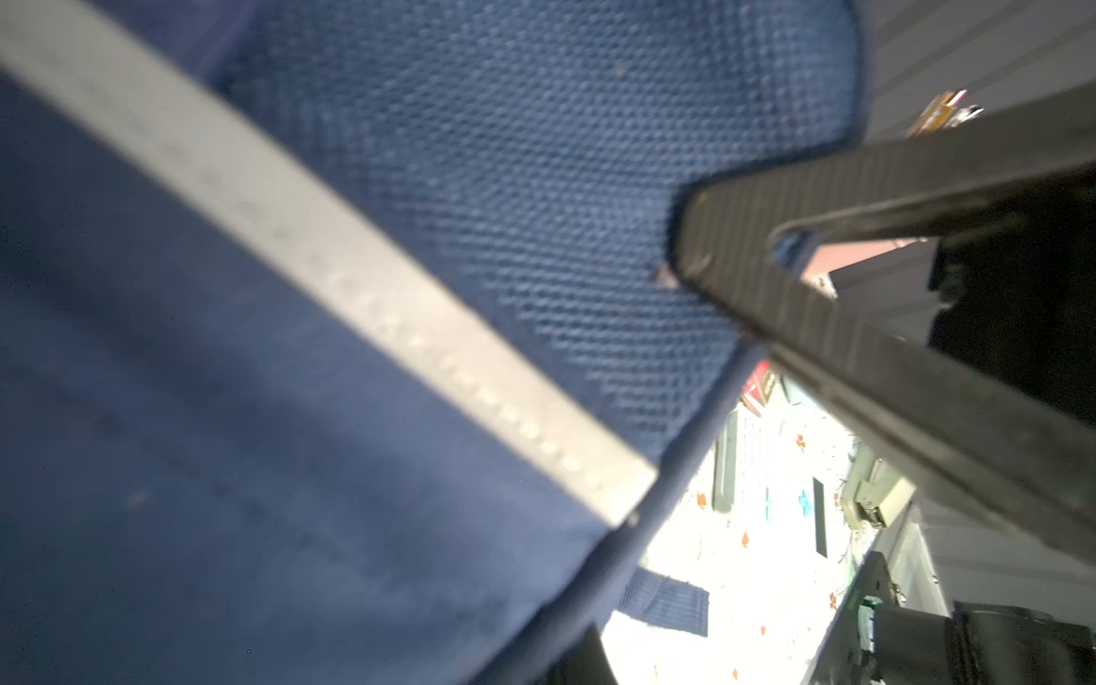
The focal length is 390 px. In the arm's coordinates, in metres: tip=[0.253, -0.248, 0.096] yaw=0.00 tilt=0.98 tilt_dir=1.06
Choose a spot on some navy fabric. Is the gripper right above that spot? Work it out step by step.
Navy fabric: pixel (660, 600)
Going straight down, the gripper lands at: (424, 536)
Gap right in the picture ≈ 0.142 m
Gap up in the picture ≈ -0.040 m
Picture right, in the arm's axes = (cos(yaw), sin(yaw)) = (cos(0.00), sin(0.00)) = (1.000, 0.000)
Picture up, in the arm's axes = (-sin(yaw), cos(yaw)) = (0.000, 1.000)
Move = gap right * picture right + gap up * picture up = 0.142 * (1.000, 0.000) + (-0.040) * (0.000, 1.000) = (0.142, -0.040) m
New position = tip + move = (0.253, -0.248) + (0.142, -0.040) = (0.395, -0.288) m
Length of the move = sqrt(0.142^2 + (-0.040)^2) = 0.148 m
Lined up (within 0.02 m)? 0.148 >= 0.02, so no
